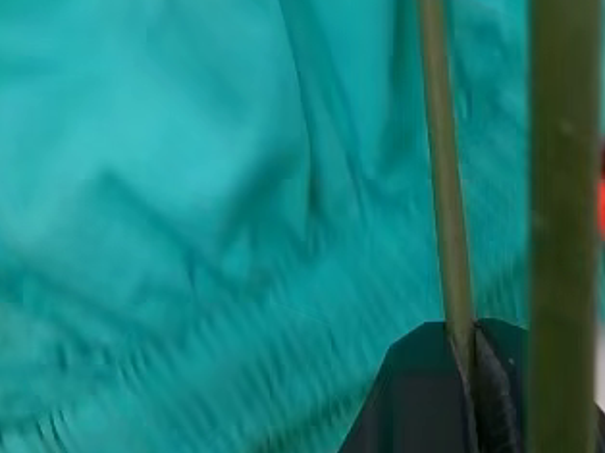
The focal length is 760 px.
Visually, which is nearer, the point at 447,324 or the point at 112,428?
the point at 447,324

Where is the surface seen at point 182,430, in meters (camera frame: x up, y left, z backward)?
(-0.035, 0.020, -0.130)

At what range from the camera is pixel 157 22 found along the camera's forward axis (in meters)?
0.139

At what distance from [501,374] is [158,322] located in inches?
2.83

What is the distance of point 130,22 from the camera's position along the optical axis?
0.466 feet

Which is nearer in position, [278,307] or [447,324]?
[447,324]

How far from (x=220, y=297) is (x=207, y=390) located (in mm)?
16

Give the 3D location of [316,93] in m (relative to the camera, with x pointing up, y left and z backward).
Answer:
(0.023, -0.003, -0.135)

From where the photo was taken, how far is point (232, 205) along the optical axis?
12.8 centimetres

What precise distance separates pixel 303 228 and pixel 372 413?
0.064 metres

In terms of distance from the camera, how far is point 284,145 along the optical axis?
0.428 feet

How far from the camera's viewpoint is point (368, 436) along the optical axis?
0.070 meters

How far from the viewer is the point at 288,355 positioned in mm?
132

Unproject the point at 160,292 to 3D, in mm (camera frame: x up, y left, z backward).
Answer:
(-11, 23, -130)

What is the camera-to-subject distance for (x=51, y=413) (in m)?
0.131

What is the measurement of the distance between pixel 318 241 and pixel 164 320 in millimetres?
30

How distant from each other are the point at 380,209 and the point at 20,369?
6.7cm

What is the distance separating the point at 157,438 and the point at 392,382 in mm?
67

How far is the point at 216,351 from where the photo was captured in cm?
13.2

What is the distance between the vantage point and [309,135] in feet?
0.441
